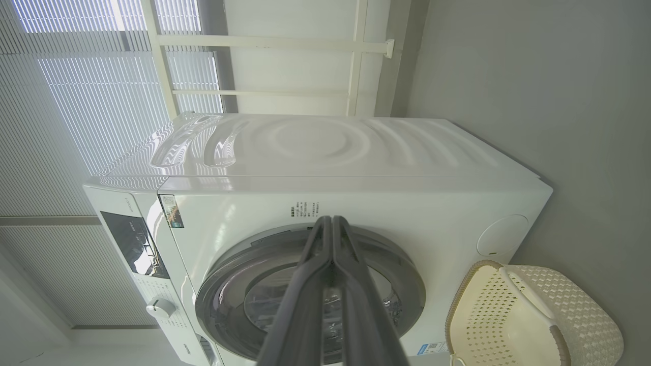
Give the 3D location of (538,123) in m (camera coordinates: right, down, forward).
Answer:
(0.451, -0.170, 0.507)

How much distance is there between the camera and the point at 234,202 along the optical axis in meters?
0.41

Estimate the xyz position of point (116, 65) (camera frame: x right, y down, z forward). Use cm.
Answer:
(-105.3, -70.1, 122.0)

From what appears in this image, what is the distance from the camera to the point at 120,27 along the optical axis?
113.9 cm

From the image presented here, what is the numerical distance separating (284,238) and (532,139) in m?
0.56

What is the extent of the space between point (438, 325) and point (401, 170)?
457mm

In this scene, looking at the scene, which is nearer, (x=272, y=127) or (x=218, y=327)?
(x=218, y=327)

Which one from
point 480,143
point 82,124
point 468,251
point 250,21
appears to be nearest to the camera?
point 468,251

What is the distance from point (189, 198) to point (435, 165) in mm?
467

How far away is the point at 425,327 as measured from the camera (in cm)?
66.1

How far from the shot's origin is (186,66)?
1.20 metres

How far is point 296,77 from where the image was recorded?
4.039 feet

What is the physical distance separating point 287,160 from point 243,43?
92.9 centimetres

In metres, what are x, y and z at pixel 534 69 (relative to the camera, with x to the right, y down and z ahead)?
(0.451, -0.288, 0.511)

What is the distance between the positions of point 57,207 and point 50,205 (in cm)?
4.9

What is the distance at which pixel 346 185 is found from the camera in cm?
43.5

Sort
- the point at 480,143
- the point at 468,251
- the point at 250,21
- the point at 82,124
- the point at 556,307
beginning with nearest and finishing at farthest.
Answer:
the point at 556,307
the point at 468,251
the point at 480,143
the point at 250,21
the point at 82,124

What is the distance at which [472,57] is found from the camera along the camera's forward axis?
0.71 m

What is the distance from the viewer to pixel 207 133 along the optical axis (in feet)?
2.02

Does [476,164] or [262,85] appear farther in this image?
[262,85]

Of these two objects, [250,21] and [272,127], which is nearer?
[272,127]

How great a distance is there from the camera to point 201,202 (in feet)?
1.31

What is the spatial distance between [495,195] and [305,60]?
42.64 inches
